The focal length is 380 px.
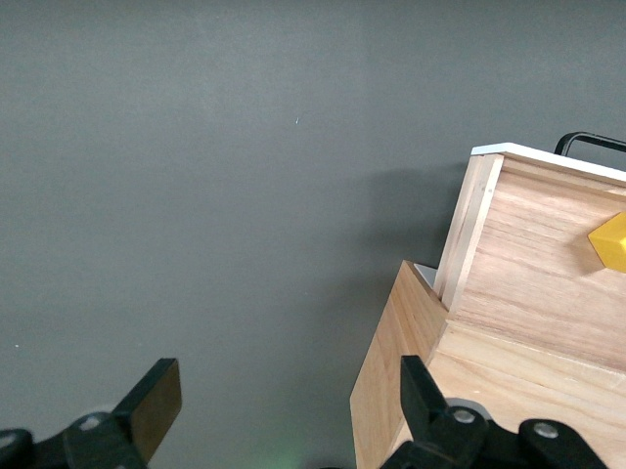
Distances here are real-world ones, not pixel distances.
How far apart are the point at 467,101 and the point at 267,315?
16.77 inches

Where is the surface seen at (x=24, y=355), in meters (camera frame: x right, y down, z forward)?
(-0.484, 0.194, 0.625)

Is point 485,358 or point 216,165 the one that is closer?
point 485,358

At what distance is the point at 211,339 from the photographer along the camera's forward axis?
0.610m

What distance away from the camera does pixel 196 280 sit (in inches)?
23.06

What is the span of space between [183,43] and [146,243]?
28.9cm

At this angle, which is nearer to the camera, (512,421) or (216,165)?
(512,421)

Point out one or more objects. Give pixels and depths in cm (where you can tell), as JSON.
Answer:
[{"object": "block", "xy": [612, 242]}, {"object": "box", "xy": [391, 380], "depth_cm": 46.2}]

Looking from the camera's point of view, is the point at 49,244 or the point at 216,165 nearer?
the point at 216,165

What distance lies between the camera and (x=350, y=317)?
0.595 metres

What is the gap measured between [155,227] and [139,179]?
73 millimetres

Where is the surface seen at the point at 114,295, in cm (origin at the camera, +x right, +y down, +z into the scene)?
(-31.7, 9.0, 59.5)

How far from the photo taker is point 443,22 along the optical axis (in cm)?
48.9

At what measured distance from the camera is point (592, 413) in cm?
38.3

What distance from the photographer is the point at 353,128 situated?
524 mm

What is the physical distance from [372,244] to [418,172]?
123 mm

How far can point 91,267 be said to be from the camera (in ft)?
1.914

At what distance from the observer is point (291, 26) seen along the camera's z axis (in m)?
0.494
